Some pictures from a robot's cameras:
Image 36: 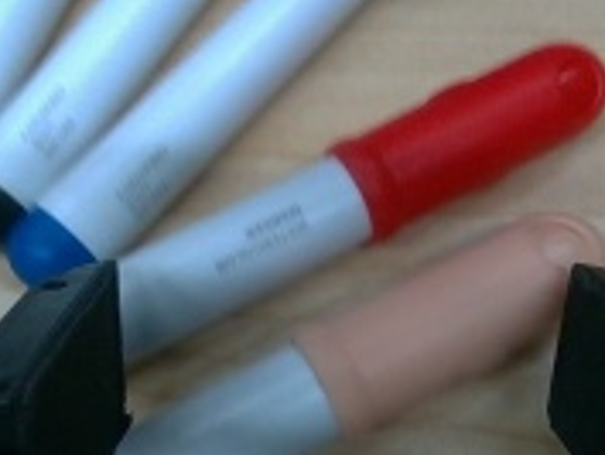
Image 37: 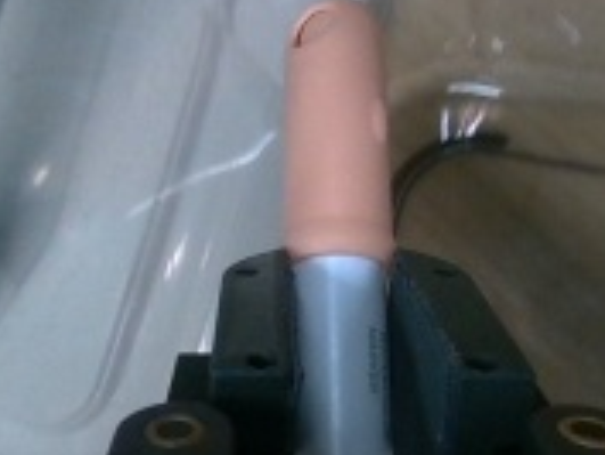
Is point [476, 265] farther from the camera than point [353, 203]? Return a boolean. True
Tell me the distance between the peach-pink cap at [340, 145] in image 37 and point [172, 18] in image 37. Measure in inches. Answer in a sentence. The peach-pink cap at [340, 145] in image 37 and point [172, 18] in image 37 are 3.6in apart.
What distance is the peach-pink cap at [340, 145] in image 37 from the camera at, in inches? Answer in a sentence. The peach-pink cap at [340, 145] in image 37 sits 4.4in from the camera.
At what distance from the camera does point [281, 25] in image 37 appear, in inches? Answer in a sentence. From the lens, point [281, 25] in image 37 is about 7.1in away.
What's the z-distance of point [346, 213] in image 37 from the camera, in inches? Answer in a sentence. The distance between the camera and point [346, 213] in image 37 comes out to 4.1in.
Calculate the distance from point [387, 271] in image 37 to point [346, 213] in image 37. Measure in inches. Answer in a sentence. The 3D distance between point [387, 271] in image 37 and point [346, 213] in image 37 comes to 0.4in.
